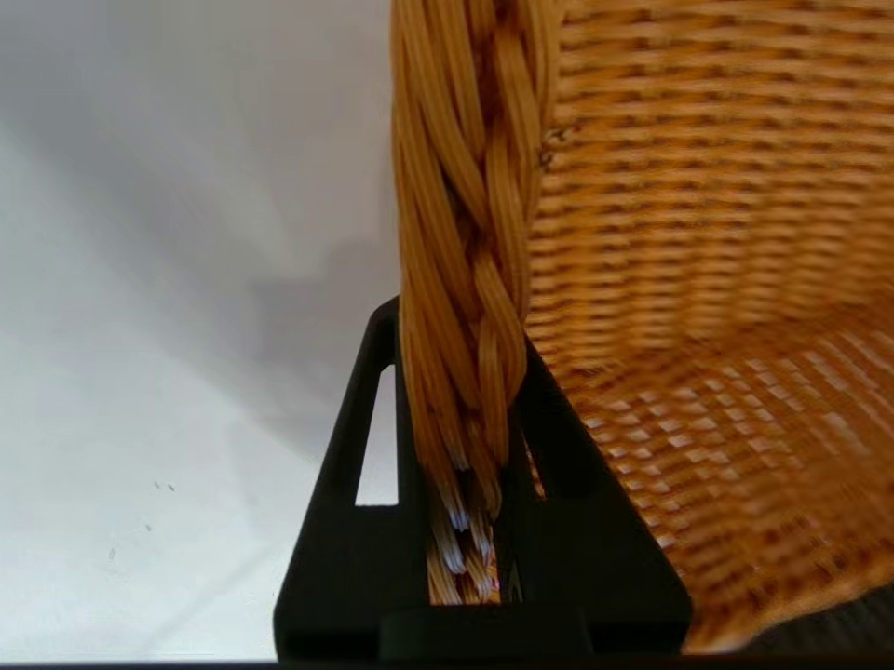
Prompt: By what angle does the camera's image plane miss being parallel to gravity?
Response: around 49 deg

